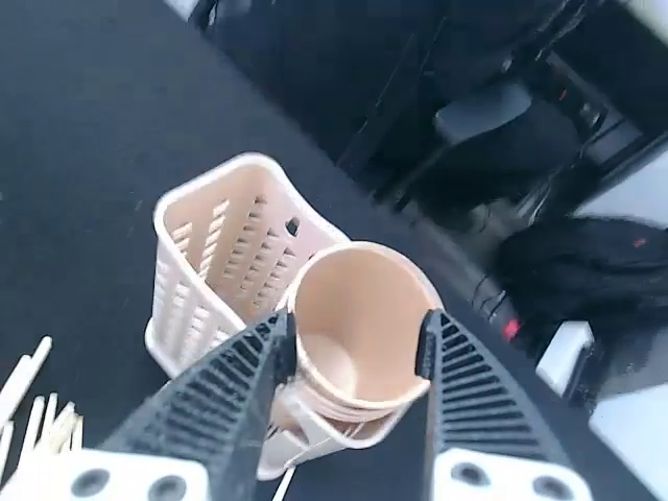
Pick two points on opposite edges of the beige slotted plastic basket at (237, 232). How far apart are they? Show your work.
Real span ≈ 11.7 cm
Edges: (152, 314), (291, 185)
Apparent span = √((291 − 152)² + (314 − 185)²) = 190 px
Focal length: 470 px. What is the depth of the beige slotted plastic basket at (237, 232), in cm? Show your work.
Depth = focal length × real span ÷ apparent span = 470 × 11.7 ÷ 190 = 28.9 cm
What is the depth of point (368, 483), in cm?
34.0
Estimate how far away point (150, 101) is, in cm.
44.1
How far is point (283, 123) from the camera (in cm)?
48.0
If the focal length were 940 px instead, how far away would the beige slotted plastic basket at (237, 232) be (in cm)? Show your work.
Depth = focal length × real span ÷ apparent span = 940 × 11.7 ÷ 190 = 57.9 cm
